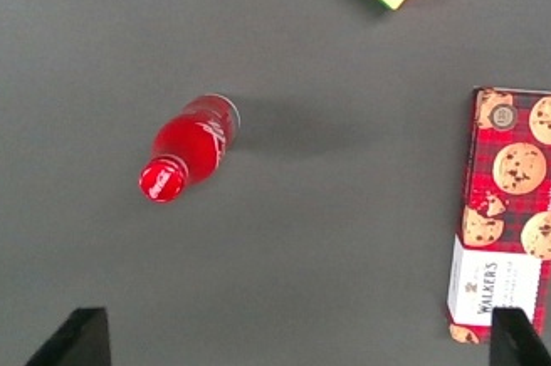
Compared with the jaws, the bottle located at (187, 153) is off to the left.
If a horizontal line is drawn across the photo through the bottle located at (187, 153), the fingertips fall below it.
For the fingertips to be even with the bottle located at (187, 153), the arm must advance 12.1 in.
